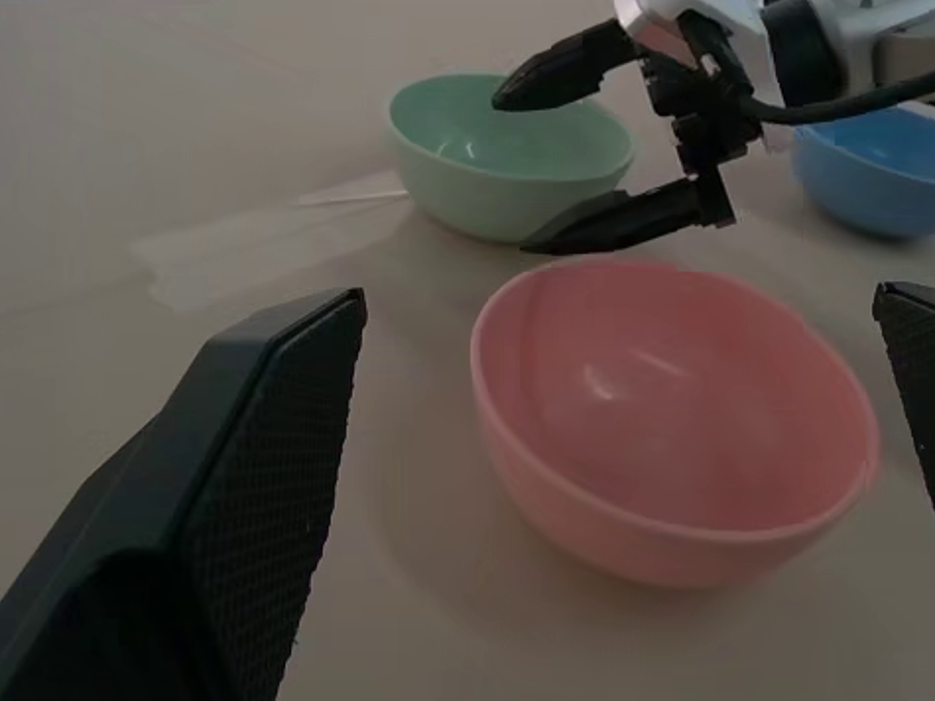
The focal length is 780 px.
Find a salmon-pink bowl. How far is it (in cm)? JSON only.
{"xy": [676, 428], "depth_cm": 29.7}
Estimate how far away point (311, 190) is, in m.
0.419
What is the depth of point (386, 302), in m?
0.345
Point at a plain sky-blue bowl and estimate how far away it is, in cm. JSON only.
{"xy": [902, 191], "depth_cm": 45.5}
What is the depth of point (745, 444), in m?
0.287
